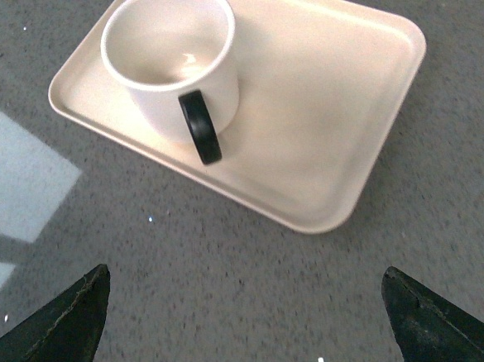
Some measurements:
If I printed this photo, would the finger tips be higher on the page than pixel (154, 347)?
Yes.
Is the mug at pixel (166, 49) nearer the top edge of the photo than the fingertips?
Yes.
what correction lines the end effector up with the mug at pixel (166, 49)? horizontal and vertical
2.1 inches left, 1.7 inches up.
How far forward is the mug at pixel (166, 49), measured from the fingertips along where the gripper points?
8.8 inches.
